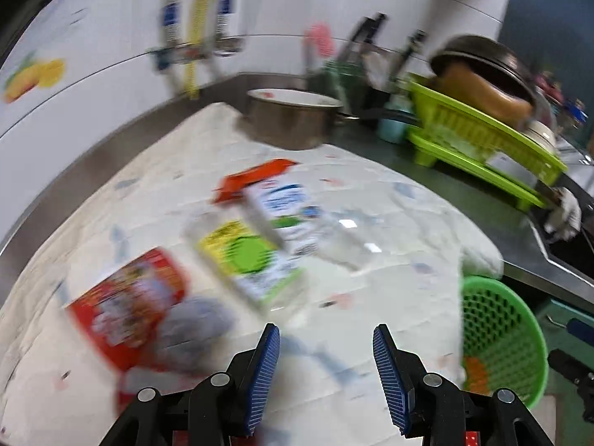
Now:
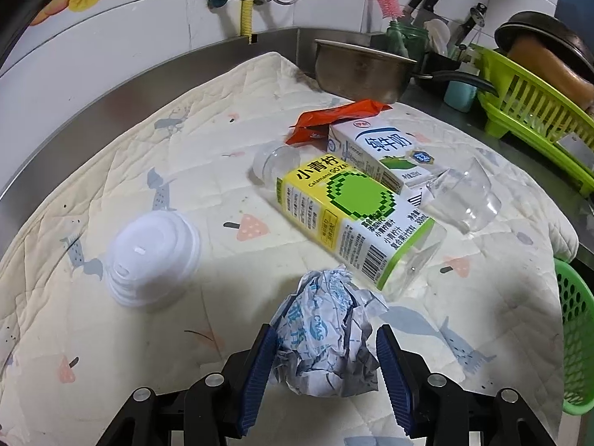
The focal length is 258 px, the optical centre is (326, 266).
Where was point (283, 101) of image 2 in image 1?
[222, 154]
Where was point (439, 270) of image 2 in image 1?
[322, 305]
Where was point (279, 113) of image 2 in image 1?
[216, 168]
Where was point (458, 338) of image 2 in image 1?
[333, 358]
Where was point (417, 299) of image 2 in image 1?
[299, 328]
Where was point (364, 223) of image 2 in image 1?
[246, 277]
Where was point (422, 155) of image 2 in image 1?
[312, 210]
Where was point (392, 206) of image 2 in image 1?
[265, 263]
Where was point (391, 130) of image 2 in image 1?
[294, 187]
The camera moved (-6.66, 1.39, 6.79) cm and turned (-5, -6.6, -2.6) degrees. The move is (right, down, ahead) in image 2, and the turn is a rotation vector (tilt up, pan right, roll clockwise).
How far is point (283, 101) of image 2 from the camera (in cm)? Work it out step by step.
Same point in image 1: (222, 154)
Lens distortion: too large to triangulate
Depth by eye: about 34.5 cm
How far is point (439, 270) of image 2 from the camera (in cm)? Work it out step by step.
Same point in image 1: (322, 305)
Lens distortion: too large to triangulate
Depth by eye: about 19.3 cm
